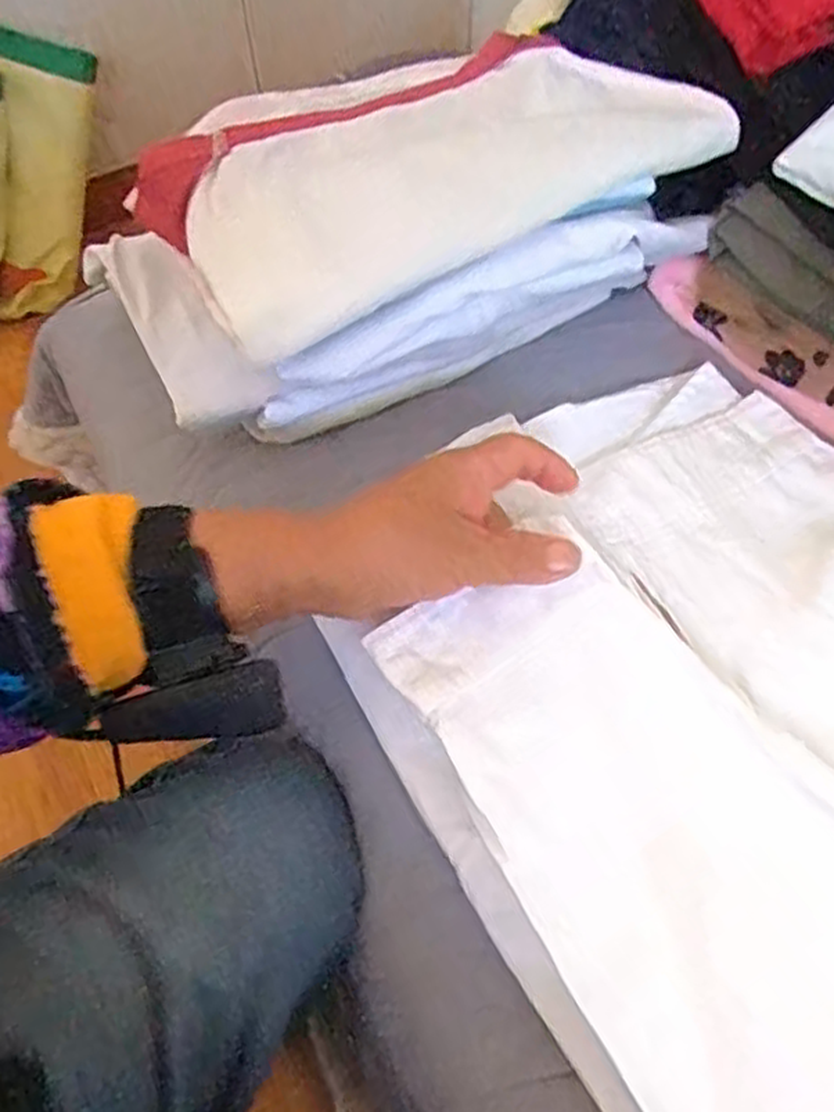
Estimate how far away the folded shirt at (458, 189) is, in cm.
42.7
